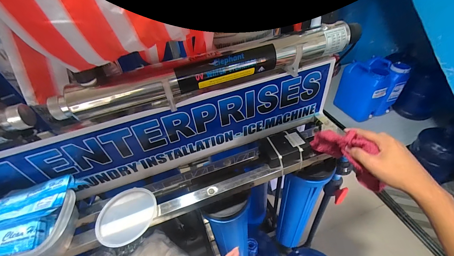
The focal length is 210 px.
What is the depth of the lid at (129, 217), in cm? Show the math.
Endpoints: (99, 243), (151, 191)
True size ≈ 14.0 cm
Apparent size = sqrt((151 - 99)^2 + (243 - 191)^2) = 74 px
Distance = focal length * true size / apparent size = 210 * 14.0 / 74 = 39.7 cm
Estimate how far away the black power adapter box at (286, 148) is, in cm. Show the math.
Endpoints: (260, 157), (307, 140)
True size ≈ 11.4 cm
Apparent size = sqrt((307 - 260)^2 + (157 - 140)^2) = 50 px
Distance = focal length * true size / apparent size = 210 * 11.4 / 50 = 47.9 cm
